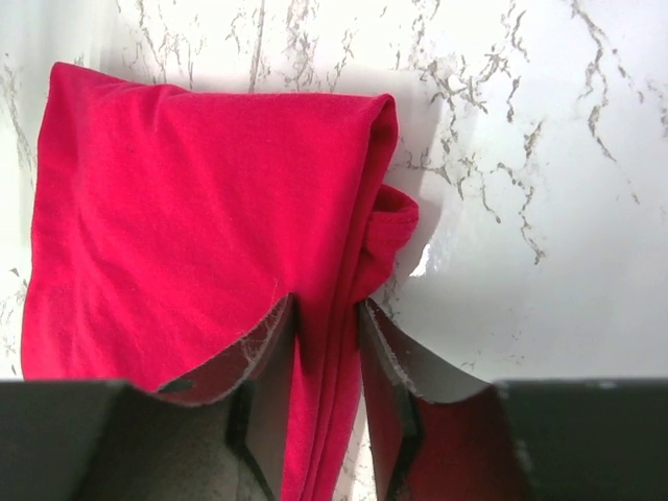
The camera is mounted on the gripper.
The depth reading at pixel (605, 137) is 10.8 centimetres.
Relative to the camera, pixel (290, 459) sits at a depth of 15.4 centimetres.
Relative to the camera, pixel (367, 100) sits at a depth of 12.5 centimetres.
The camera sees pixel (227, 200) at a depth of 15.6 centimetres.
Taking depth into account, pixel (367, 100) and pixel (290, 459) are 13.1 centimetres apart.
